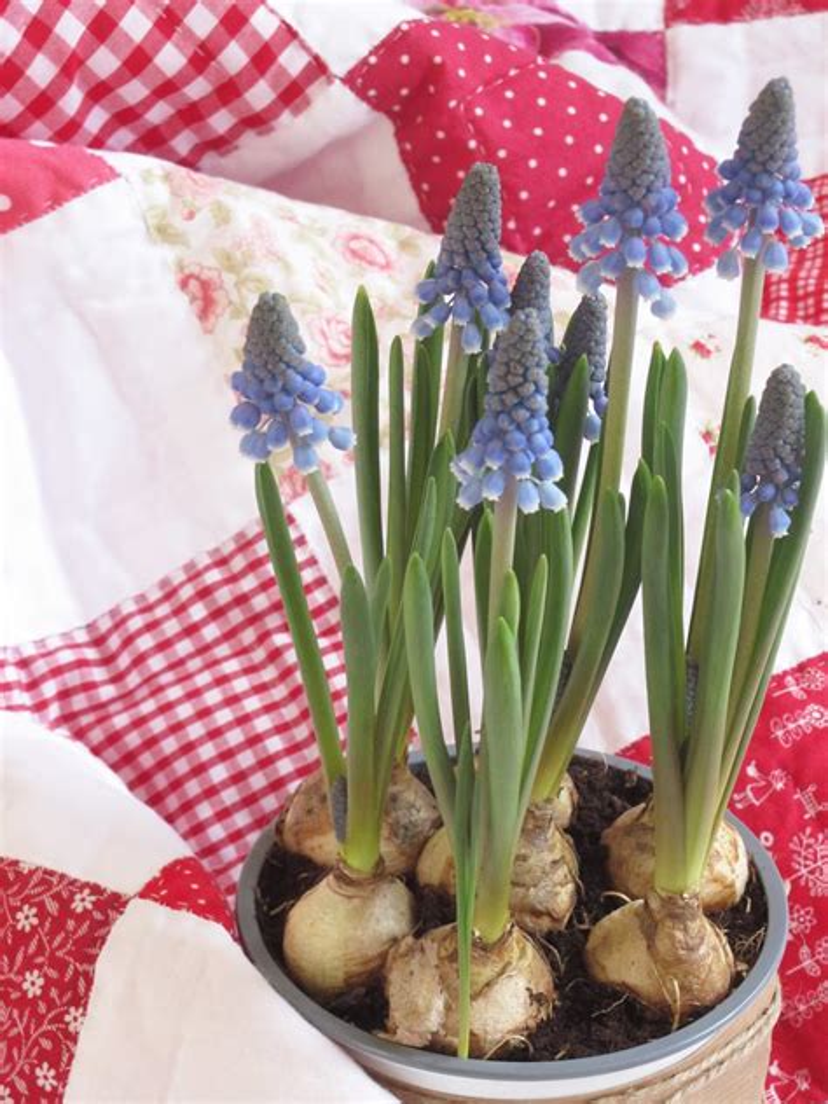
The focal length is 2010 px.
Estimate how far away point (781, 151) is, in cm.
43.5
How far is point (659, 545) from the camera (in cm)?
44.0
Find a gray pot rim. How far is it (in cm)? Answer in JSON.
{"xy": [524, 1069], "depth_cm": 44.7}
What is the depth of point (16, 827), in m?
0.586
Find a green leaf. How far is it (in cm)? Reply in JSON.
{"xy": [662, 692], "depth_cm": 45.6}
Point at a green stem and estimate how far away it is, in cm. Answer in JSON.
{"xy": [729, 434], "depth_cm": 46.7}
